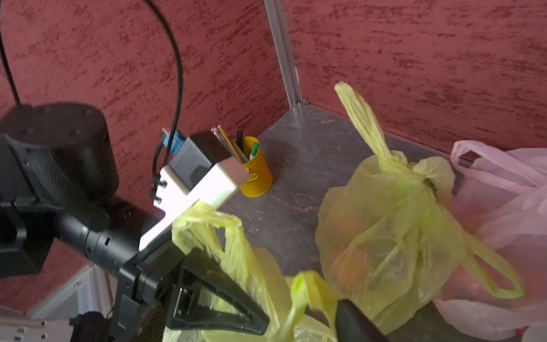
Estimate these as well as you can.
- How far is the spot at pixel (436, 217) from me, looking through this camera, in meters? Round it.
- ~0.30 meters
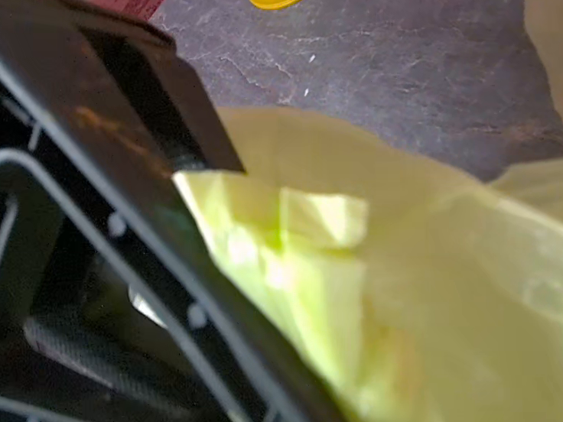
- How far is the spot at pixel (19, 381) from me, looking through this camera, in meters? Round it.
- ~0.08 meters
